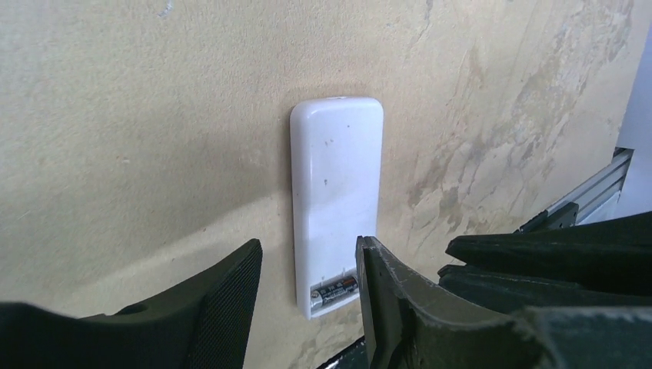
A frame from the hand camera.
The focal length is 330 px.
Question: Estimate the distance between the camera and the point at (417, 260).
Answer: ~11in

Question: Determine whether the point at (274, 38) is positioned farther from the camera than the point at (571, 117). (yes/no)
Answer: No

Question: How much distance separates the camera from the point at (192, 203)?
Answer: ~6in

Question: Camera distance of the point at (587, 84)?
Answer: ~15in

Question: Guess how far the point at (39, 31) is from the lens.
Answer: ~4in

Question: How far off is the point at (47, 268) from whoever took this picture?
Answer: ~5in

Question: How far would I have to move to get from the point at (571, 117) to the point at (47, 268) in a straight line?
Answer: ~19in

